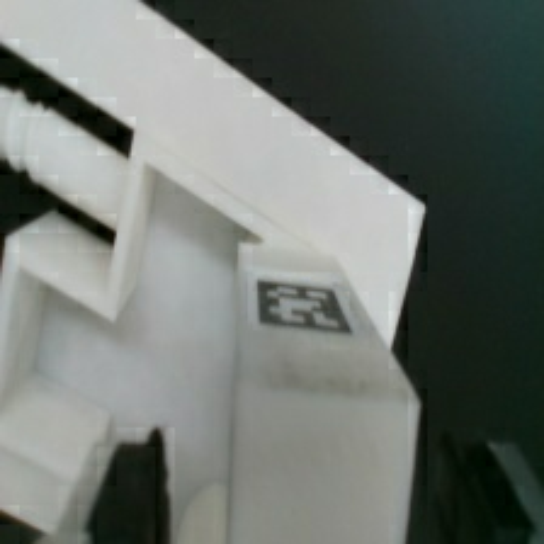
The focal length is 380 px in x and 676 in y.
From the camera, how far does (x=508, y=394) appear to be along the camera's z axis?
17.1 centimetres

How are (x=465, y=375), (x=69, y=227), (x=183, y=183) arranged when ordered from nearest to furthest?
1. (x=183, y=183)
2. (x=69, y=227)
3. (x=465, y=375)

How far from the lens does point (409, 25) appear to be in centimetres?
14.7

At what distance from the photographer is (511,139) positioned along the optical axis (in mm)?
156

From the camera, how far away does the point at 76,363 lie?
150 mm

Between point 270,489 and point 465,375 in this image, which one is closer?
point 270,489

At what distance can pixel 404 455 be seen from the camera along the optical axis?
0.068 meters

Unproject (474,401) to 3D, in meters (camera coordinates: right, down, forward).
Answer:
(0.088, 0.033, 0.170)

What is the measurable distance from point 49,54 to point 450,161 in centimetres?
14.3

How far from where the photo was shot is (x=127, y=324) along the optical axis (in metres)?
0.150

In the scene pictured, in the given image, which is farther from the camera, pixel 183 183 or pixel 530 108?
pixel 530 108

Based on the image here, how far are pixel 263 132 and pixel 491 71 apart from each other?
0.097 m

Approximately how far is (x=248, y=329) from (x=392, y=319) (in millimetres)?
69

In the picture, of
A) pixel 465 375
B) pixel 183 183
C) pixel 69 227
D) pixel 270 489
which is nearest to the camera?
pixel 270 489

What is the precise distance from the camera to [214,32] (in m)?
0.142

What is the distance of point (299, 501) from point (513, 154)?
0.138 meters

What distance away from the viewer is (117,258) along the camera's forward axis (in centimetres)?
12.2

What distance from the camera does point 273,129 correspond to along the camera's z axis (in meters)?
0.118

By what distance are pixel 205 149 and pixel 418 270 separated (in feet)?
0.308

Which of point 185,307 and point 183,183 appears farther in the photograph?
point 185,307

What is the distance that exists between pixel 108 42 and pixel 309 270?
0.227 ft

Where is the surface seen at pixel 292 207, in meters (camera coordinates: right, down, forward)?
(0.005, -0.011, 0.122)

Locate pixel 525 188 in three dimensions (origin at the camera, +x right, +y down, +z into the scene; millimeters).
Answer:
(104, -19, 159)
